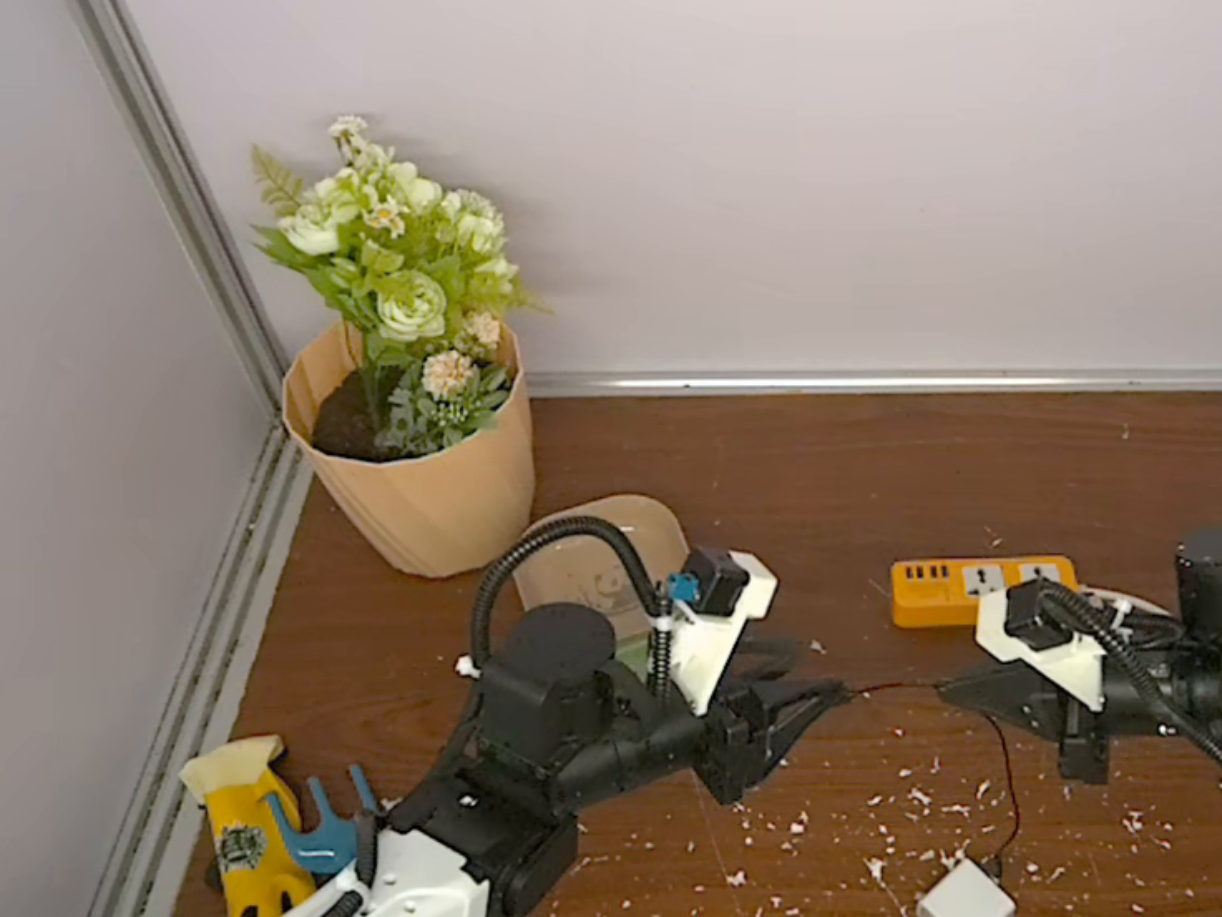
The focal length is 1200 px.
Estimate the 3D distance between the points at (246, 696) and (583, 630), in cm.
52.3
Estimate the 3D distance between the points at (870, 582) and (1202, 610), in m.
0.448
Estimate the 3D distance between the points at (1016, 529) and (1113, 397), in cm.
20.9
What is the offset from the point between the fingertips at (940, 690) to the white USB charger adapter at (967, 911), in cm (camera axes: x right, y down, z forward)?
3.1, 17.5, 9.6
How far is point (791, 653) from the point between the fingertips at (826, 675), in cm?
2.6
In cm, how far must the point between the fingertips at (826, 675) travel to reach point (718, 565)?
14.2
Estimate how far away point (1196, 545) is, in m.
0.664
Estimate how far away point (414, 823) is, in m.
0.608
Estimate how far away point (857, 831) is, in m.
0.929
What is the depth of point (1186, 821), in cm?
93.0
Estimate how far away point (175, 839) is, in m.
0.957
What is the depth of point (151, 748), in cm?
104.3
